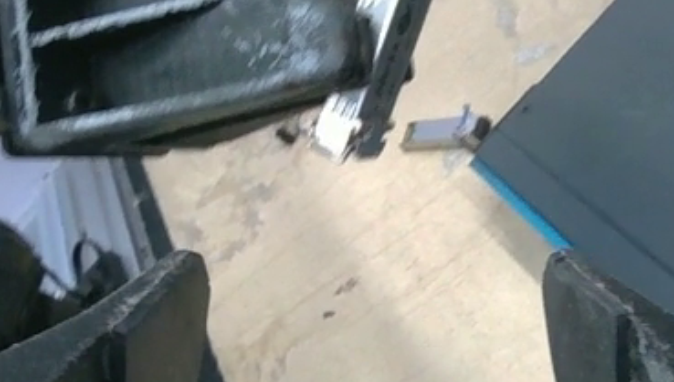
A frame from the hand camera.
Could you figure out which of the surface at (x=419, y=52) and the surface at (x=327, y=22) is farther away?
surface at (x=419, y=52)
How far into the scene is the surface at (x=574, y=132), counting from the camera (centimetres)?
31.4
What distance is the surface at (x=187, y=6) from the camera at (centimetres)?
17.1
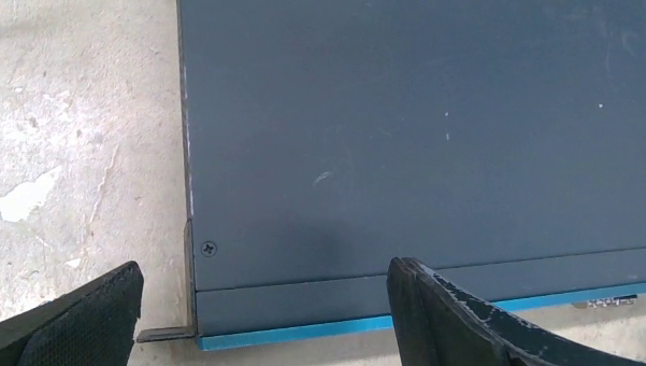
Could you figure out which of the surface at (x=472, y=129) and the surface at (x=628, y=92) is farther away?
surface at (x=628, y=92)
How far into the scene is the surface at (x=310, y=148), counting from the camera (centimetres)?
18.4
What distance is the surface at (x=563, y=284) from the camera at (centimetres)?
20.6
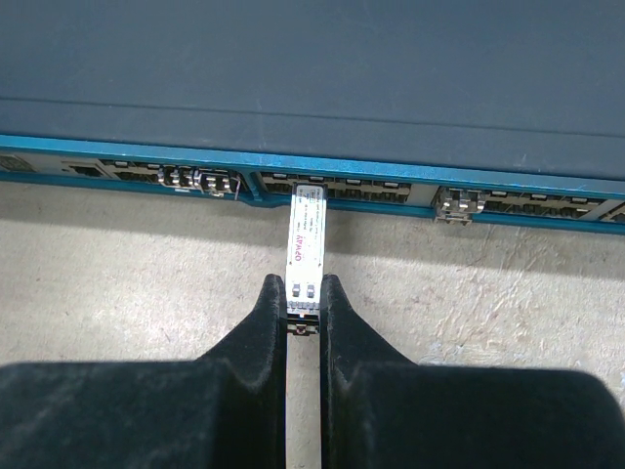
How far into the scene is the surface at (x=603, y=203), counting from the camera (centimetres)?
15.2
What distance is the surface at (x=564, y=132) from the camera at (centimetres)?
14.5
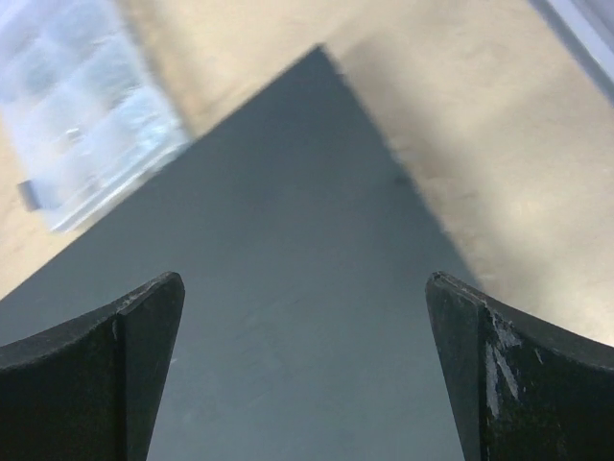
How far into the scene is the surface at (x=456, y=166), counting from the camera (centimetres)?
26.7
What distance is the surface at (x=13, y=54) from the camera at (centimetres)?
35.0
